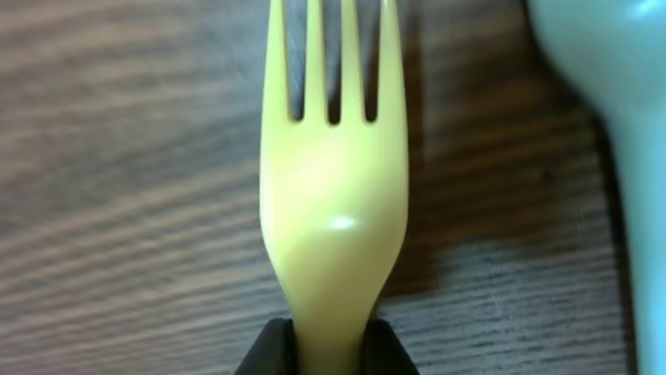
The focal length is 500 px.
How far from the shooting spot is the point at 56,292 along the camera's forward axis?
4.75 inches

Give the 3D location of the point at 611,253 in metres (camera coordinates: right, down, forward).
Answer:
(0.054, 0.013, 0.099)

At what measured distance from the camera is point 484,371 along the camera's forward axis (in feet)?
0.365

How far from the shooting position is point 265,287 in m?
0.112

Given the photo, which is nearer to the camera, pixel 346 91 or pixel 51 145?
pixel 346 91

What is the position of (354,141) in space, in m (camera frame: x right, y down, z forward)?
(0.004, -0.008, 0.084)

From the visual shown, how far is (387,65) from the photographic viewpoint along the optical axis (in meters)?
0.085

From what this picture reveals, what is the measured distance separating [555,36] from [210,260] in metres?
0.081

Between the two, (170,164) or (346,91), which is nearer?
(346,91)

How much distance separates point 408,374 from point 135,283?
0.072 meters

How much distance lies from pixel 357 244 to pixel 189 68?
0.160 feet

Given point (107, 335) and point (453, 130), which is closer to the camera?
point (453, 130)

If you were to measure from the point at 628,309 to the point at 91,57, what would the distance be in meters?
0.120

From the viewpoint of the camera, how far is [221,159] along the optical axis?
10.4 centimetres

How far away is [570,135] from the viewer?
0.093 meters

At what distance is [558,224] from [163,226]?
0.082 metres

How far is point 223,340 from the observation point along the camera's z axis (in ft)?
0.388

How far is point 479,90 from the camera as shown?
0.092 m

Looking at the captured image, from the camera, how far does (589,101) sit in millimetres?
85

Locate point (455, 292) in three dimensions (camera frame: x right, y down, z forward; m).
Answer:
(0.025, 0.022, 0.106)

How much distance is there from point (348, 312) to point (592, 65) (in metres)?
0.057
